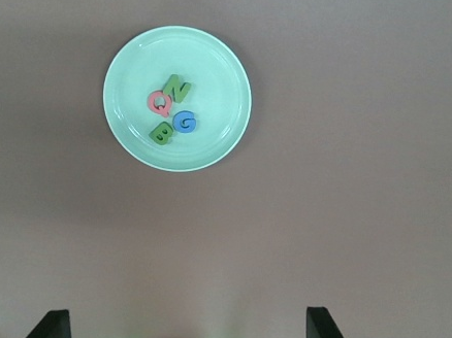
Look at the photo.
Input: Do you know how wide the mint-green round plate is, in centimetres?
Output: ~20 cm
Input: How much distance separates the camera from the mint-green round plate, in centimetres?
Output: ~53 cm
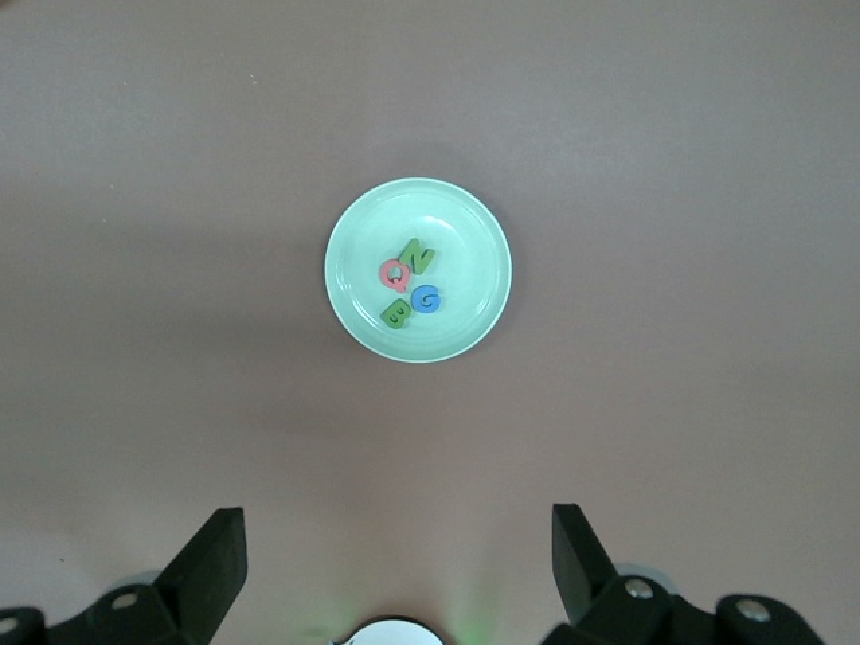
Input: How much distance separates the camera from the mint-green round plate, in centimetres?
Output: ~55 cm
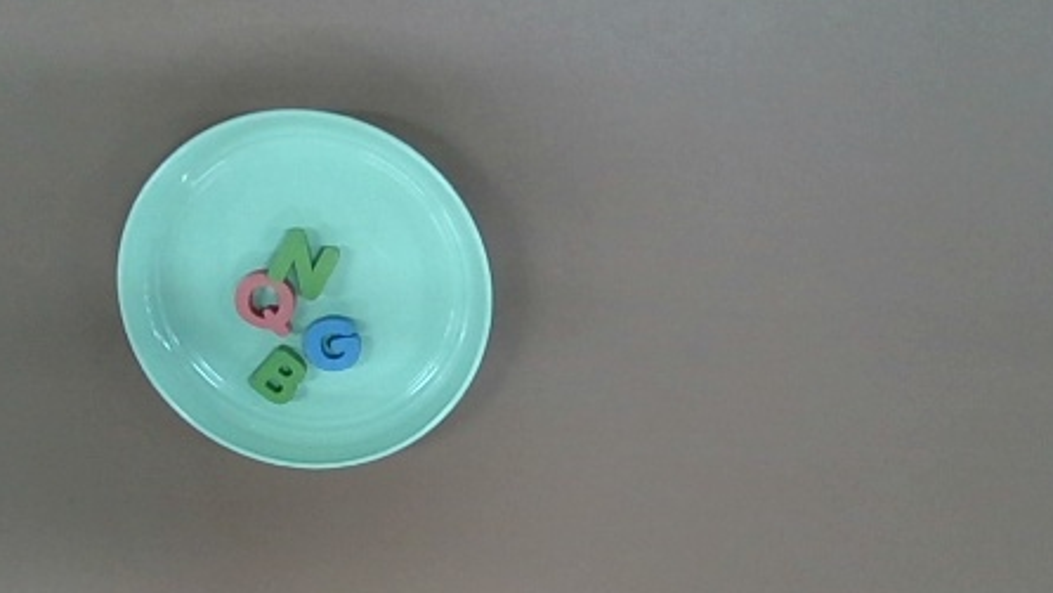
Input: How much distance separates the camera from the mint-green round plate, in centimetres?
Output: ~48 cm
